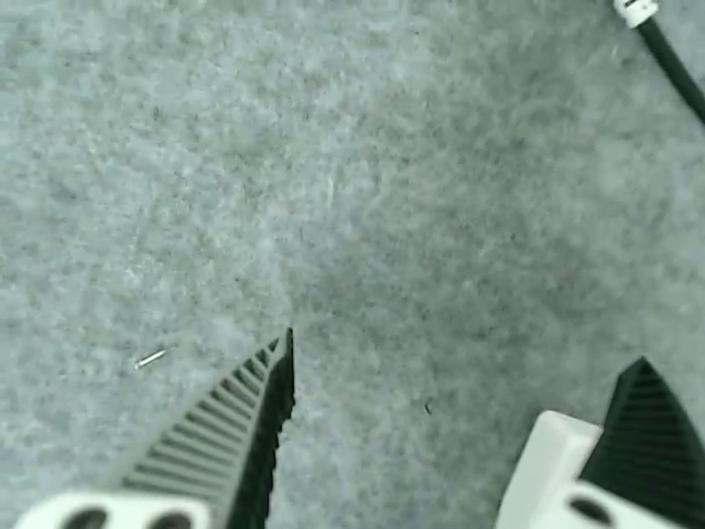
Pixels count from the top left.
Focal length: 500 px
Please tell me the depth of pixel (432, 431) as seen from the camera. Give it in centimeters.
The camera is 16.5 cm from pixel (432, 431).
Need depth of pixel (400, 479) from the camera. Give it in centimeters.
Looks like 17.0 cm.
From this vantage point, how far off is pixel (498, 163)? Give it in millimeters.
146 mm from the camera.
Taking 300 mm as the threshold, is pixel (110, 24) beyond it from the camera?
nope
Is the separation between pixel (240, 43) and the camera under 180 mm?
yep
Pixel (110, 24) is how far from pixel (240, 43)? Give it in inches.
Looks like 1.3 in.
